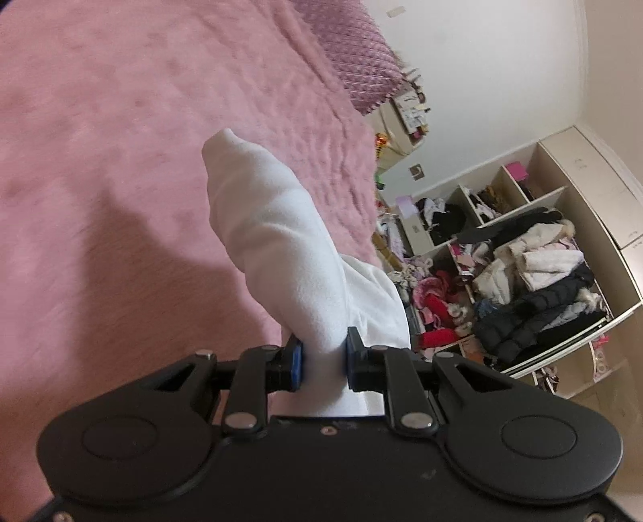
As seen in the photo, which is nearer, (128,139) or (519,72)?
(128,139)

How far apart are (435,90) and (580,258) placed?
1605 mm

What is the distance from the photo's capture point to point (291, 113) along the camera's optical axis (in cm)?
84.9

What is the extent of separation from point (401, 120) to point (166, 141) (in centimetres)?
152.7

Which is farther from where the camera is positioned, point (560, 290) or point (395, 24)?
point (560, 290)

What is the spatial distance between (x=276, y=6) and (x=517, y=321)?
220.4 cm

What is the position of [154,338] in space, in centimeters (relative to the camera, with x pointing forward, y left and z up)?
(23.2, 15.6, -6.7)

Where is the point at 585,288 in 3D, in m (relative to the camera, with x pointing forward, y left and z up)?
(1.572, -1.831, -0.180)

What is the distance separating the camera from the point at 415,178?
2.271m

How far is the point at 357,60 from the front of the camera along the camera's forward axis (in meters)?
1.198

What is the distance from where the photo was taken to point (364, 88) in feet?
4.319

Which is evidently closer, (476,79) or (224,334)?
(224,334)

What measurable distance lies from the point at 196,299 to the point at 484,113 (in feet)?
7.440

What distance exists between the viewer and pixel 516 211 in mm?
2073

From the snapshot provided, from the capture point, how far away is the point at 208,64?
0.531 m

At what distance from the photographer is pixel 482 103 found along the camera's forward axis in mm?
1725

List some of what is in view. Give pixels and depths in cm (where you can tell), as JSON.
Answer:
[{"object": "purple quilted pillow", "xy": [362, 68], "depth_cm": 123.2}, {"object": "fluffy pink bedspread", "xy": [121, 141], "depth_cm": 26.5}, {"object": "folded white garment", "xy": [277, 241]}]

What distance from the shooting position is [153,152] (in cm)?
31.4
